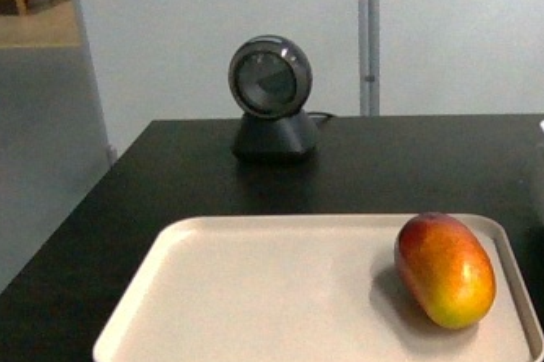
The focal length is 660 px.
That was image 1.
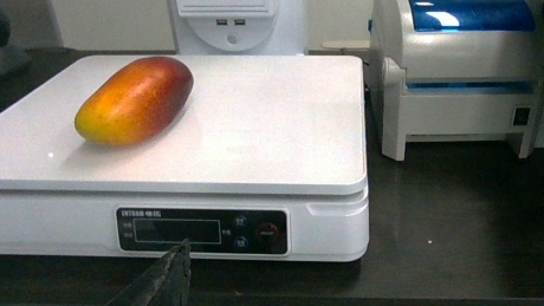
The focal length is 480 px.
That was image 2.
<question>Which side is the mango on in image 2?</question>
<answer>left</answer>
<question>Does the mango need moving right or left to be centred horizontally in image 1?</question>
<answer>left</answer>
